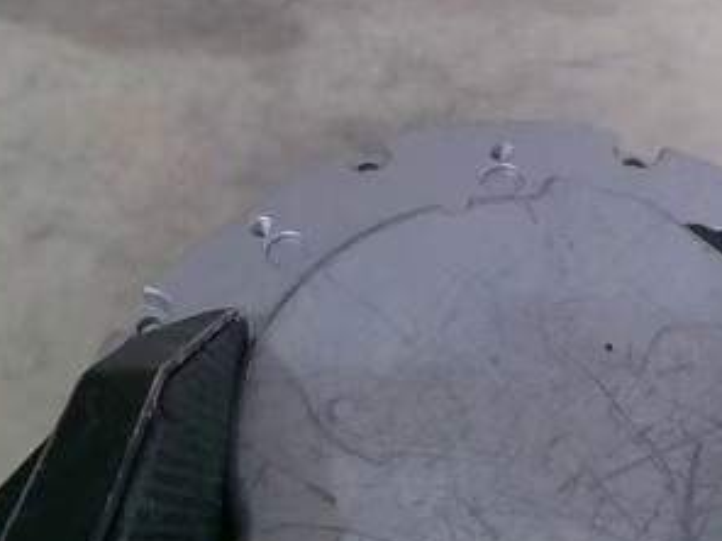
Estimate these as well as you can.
Q: i need the depth for the point at <93, 157>
A: Approximately 0.178 m.
Q: Order the lid at pixel <520, 456> and the point at <240, 101> by distance to the camera: which is closest?
A: The lid at pixel <520, 456>.
Q: Roughly how far is the point at <93, 157> from the lid at pixel <520, 456> in the actual scene?
A: Approximately 0.116 m.
Q: Please identify which of the point at <530, 291> and the point at <32, 352> is nearest the camera.
A: The point at <530, 291>.
Q: What's the camera's distance to the point at <96, 261>?
A: Approximately 0.161 m.
Q: How far from the point at <574, 420> is the point at <32, 352>?
A: Approximately 0.092 m.
Q: I need to know if the point at <574, 420> is closer than 0.065 m to the camera.
A: No.
Q: Depth estimate for the point at <208, 210>, please.
A: Approximately 0.166 m.
